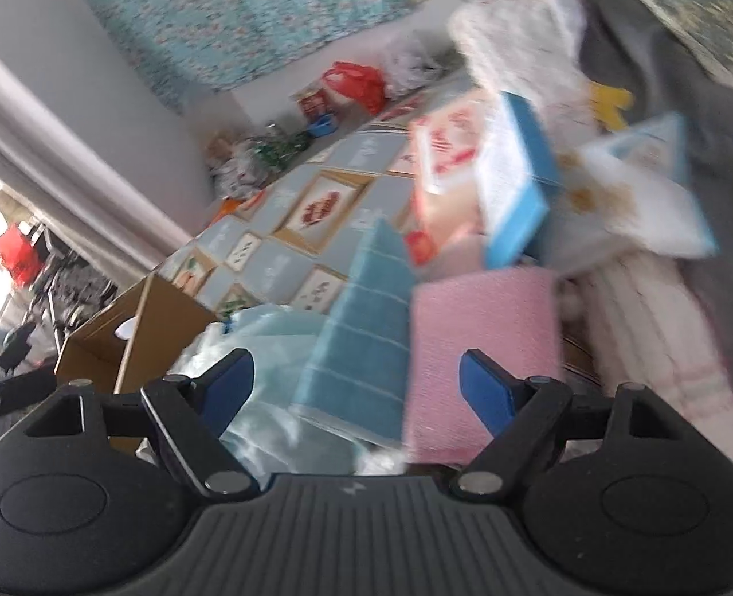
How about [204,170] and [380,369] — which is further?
[204,170]

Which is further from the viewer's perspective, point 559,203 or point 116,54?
point 116,54

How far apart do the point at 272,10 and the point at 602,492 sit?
192.5 centimetres

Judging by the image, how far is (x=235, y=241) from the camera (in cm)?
68.5

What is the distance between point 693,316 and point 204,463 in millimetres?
237

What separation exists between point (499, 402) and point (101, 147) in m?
2.02

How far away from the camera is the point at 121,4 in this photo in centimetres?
138.2

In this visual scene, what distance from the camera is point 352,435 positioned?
24.0 cm

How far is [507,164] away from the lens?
0.27 metres

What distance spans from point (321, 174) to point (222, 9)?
142.5 centimetres

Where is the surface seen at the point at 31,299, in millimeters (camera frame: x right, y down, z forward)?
(-2165, 57, 2133)

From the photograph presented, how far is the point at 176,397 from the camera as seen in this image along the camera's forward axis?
0.273 feet

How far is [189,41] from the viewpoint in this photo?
5.089ft

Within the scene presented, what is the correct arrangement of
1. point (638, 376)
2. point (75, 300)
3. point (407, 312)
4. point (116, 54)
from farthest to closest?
point (75, 300)
point (116, 54)
point (407, 312)
point (638, 376)

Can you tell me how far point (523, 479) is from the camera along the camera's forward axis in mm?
63

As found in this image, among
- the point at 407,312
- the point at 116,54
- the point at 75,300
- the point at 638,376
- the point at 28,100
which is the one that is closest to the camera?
the point at 638,376

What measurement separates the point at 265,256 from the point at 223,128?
5.437ft

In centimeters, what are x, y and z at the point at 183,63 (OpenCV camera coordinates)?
(-85.3, -107.4, 162.8)

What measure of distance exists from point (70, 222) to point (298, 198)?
1.66 m

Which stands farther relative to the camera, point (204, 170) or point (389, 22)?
point (204, 170)

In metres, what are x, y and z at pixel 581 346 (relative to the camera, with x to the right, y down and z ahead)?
(0.147, 0.035, 0.265)

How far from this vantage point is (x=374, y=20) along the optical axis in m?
1.51

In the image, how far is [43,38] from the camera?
4.133 feet
